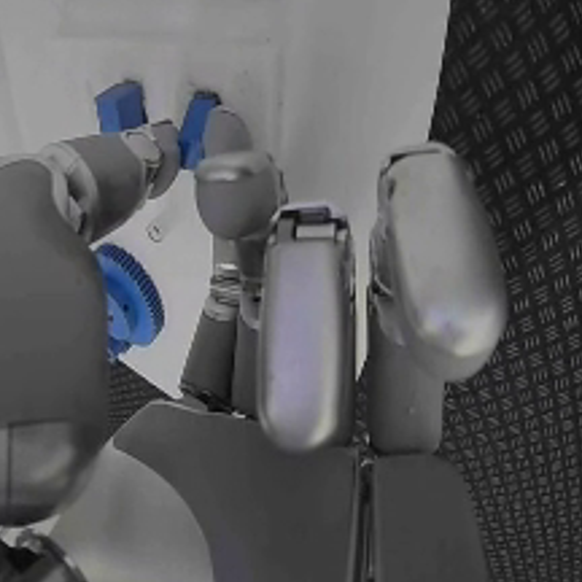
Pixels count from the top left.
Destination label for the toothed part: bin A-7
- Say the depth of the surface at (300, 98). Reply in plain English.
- Close to 4.6 inches.
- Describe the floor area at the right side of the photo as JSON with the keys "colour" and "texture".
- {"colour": "black", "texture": "raised tread pattern"}
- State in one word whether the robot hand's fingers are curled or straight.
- Curled
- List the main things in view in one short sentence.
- A grey robotic hand, a blue gear and two blue blocks are in view, with a white surface and a dark textured floor.
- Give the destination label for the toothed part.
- Bin A-7
